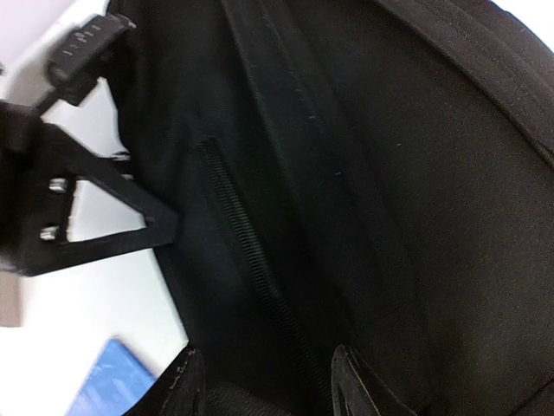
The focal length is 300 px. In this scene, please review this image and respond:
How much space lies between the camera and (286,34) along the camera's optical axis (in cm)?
14.7

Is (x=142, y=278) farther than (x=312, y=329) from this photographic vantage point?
Yes

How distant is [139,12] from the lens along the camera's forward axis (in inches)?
6.67

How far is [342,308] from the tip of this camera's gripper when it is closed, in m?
0.038

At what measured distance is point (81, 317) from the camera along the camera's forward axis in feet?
0.587

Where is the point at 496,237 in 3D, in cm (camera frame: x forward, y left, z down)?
(10.5, -10.0, 1.3)

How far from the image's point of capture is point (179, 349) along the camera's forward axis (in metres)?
0.162

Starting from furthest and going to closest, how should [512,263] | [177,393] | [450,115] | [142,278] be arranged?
[142,278]
[450,115]
[512,263]
[177,393]

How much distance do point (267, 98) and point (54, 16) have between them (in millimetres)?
475

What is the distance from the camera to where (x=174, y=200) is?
0.494ft

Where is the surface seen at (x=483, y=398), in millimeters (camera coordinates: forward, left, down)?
(87, -91, 81)

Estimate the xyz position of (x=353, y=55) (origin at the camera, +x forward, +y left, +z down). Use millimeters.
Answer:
(141, -44, -82)

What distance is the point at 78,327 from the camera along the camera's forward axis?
0.582 feet

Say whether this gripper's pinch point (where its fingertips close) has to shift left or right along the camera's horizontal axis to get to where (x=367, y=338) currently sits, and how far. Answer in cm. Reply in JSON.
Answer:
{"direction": "right", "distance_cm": 3.8}

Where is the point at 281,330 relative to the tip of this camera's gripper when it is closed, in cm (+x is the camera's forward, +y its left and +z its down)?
(3.0, -0.3, 0.2)

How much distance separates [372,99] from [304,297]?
9.9cm

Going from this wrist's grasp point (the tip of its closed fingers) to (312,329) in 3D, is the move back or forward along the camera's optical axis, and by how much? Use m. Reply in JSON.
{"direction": "forward", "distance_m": 0.026}

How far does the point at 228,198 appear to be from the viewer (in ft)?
0.461

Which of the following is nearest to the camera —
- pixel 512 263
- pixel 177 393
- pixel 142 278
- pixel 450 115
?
pixel 177 393

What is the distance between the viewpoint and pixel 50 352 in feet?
0.577

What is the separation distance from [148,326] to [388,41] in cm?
22.3

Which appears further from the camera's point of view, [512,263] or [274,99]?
[274,99]

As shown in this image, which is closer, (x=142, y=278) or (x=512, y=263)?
(x=512, y=263)

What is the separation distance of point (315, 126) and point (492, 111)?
9.5 cm

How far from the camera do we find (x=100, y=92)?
0.780 ft

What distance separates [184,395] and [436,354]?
10.1 cm

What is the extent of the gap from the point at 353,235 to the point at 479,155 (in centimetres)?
7.4
